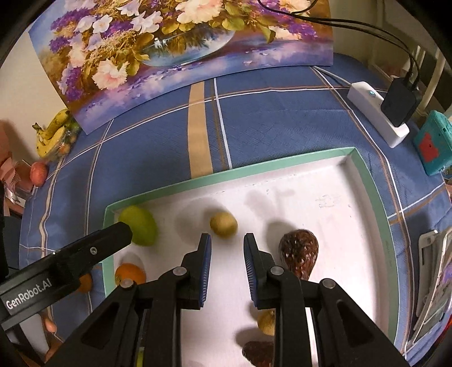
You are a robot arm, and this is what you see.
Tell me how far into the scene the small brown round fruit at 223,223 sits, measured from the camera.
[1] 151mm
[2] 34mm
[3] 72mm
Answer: 1
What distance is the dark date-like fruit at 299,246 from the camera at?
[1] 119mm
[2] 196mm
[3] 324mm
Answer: 1
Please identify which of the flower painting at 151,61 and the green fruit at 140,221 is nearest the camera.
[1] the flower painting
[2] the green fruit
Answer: 2
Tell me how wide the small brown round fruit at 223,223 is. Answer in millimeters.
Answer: 23mm.
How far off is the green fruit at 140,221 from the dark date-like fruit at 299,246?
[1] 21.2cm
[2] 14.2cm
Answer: 2
